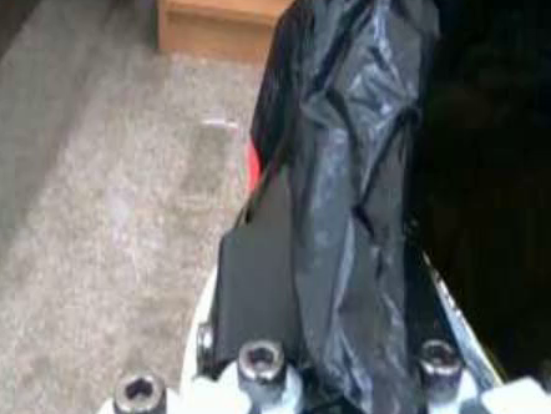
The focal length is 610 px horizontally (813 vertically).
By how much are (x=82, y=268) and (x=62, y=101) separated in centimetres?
25.8

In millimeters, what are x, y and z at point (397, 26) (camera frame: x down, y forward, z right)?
(-25, 113, 22)

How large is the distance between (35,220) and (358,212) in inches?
25.64

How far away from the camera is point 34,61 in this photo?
2.909 ft

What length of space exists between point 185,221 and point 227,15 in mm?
293

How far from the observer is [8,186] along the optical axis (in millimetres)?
717

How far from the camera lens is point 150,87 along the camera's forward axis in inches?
34.24

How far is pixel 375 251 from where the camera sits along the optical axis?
100mm

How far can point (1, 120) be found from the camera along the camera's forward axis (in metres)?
0.795

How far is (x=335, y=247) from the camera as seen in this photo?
0.326 feet

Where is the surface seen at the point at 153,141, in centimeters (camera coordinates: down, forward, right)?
(-6.4, 79.2, -16.0)

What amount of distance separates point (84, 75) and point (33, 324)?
36.5cm

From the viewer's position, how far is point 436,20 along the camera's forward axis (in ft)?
0.384

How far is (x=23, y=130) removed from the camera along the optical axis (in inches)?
30.85

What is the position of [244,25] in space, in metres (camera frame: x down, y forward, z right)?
(-0.202, 0.903, -0.046)

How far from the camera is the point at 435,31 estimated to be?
0.116 meters

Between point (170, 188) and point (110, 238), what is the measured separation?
0.095m
